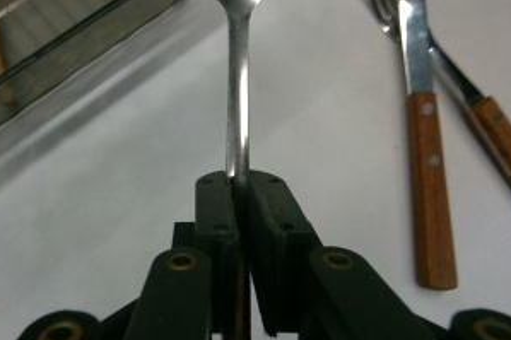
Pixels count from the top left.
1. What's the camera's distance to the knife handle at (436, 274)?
17.4 centimetres.
